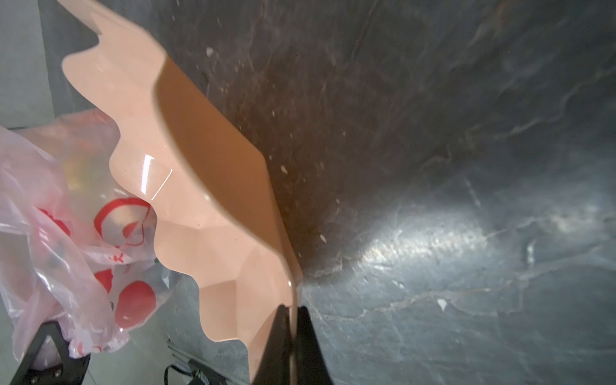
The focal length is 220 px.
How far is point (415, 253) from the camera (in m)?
0.12
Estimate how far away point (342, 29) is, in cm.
11.0
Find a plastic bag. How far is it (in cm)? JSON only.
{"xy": [82, 273], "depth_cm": 20.7}
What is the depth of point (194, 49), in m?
0.18
